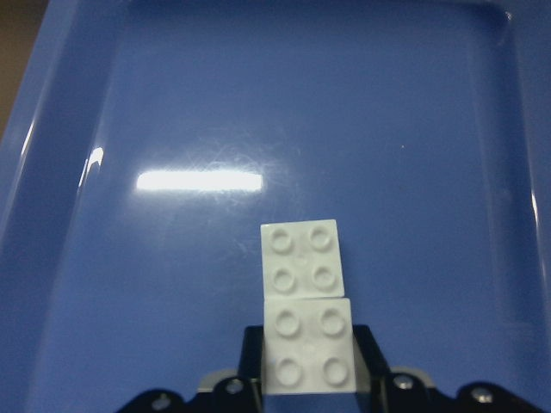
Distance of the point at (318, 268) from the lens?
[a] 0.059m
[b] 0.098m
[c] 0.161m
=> c
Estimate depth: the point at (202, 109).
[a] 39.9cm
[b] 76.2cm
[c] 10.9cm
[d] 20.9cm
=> d
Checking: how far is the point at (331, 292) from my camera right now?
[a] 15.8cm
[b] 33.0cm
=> a
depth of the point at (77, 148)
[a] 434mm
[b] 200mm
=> b
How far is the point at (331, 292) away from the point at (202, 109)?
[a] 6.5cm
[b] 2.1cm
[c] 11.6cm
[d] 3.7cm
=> c
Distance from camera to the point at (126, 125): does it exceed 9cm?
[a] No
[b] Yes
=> b
